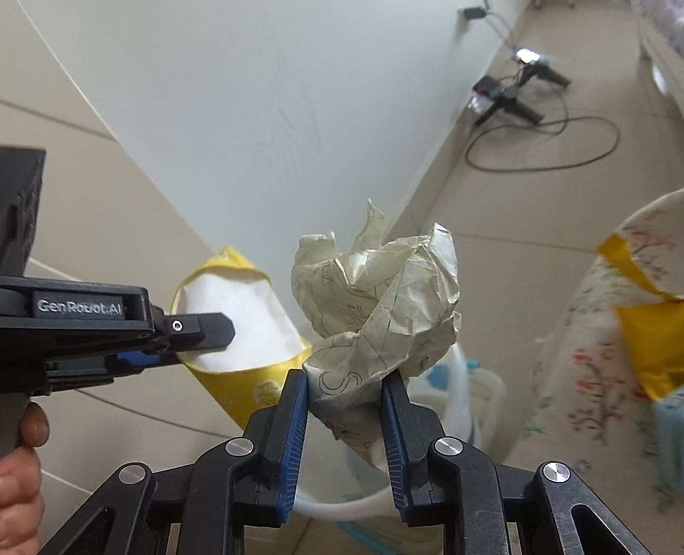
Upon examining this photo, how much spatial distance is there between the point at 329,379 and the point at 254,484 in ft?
0.154

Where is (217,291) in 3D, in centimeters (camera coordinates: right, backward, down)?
(-7.3, -17.1, 0.8)

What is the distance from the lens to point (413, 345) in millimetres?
102

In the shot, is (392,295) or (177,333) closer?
(392,295)

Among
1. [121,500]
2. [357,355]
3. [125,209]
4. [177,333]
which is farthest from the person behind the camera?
[125,209]

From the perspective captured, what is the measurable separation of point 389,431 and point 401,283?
5.0cm

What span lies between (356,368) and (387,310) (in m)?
0.022

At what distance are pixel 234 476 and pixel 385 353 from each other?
0.202 ft

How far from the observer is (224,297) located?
17.1 cm

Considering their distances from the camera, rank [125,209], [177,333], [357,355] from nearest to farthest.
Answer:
1. [357,355]
2. [177,333]
3. [125,209]

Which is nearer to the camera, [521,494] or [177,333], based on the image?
[521,494]

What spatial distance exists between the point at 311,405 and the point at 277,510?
0.048 meters

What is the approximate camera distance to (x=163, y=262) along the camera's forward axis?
12.83 inches

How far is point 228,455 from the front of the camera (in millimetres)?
66

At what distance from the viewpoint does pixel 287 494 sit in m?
0.063

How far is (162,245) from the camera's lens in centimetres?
32.6

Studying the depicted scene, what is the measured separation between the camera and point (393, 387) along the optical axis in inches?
3.79

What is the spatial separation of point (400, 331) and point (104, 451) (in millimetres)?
401

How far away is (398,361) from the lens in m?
0.100

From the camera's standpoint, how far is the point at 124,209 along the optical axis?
0.281m

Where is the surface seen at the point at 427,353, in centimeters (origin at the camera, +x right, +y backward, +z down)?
(3.2, -11.2, 2.9)

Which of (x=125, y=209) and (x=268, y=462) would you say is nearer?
(x=268, y=462)

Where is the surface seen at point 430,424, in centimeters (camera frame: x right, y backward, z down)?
(2.6, -8.1, 4.3)
